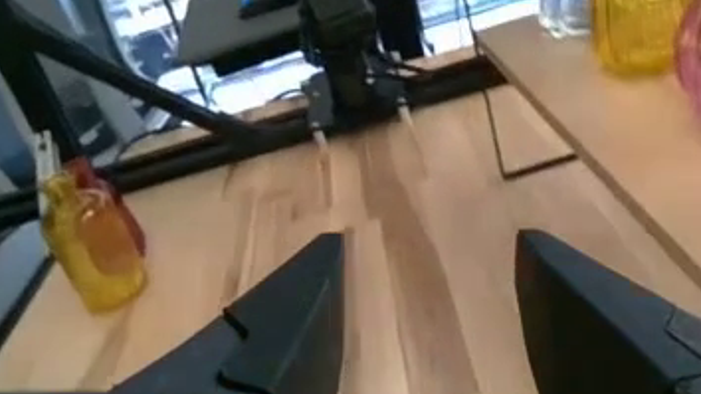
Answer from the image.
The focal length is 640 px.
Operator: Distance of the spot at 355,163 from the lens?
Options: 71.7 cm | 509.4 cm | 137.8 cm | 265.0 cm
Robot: 71.7 cm
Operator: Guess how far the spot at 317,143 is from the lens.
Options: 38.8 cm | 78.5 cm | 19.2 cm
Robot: 78.5 cm
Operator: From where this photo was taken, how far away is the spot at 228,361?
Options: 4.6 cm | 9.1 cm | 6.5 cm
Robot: 6.5 cm
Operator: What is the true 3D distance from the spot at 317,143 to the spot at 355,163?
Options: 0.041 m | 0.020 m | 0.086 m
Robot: 0.086 m
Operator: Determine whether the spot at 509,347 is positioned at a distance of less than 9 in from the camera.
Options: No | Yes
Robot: No
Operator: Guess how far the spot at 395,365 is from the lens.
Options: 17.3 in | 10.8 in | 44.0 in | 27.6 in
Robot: 17.3 in
